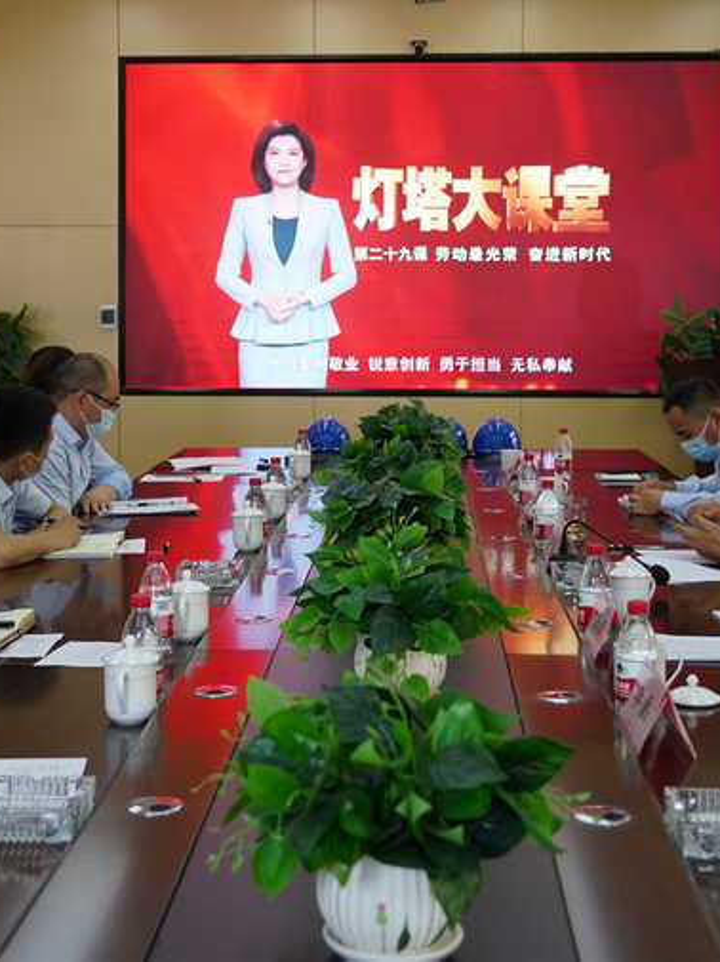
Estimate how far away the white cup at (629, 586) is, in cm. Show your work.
Endpoints: (631, 556), (631, 614)
Real span ≈ 11.3 cm
Span in the image = 614 − 556 = 58 px
Focal length ≈ 1580 px
Distance = focal length × real span / span in the image = 1580 × 11.3 / 58 = 307.8 cm
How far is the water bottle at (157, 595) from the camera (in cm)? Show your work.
Endpoints: (159, 561), (160, 637)
Real span ≈ 13.7 cm
Span in the image = √((160 − 159)² + (637 − 561)²) = 76 px
Distance = focal length × real span / span in the image = 1580 × 13.7 / 76 = 284.8 cm
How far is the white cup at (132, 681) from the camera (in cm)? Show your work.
Endpoints: (132, 644), (132, 727)
Real span ≈ 12.4 cm
Span in the image = 727 − 644 = 83 px
Distance = focal length × real span / span in the image = 1580 × 12.4 / 83 = 236.0 cm
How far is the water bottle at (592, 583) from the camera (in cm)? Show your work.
Endpoints: (587, 548), (586, 629)
Real span ≈ 14.9 cm
Span in the image = √((587 − 586)² + (629 − 548)²) = 81 px
Distance = focal length × real span / span in the image = 1580 × 14.9 / 81 = 290.6 cm
